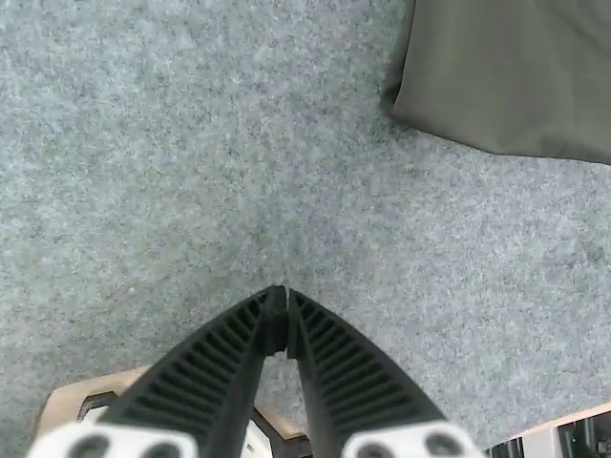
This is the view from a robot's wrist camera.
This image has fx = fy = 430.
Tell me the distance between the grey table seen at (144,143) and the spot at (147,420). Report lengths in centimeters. My estimate is 17.0 cm.
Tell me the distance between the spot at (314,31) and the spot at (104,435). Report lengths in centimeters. My estimate is 21.3 cm.
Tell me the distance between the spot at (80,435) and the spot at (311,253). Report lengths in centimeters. My estimate is 16.9 cm.
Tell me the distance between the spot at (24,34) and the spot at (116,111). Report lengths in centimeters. My estimate is 5.6 cm.
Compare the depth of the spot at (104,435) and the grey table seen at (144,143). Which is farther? I think the grey table seen at (144,143).
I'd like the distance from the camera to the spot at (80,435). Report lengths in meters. The camera is 0.072 m from the spot at (80,435).
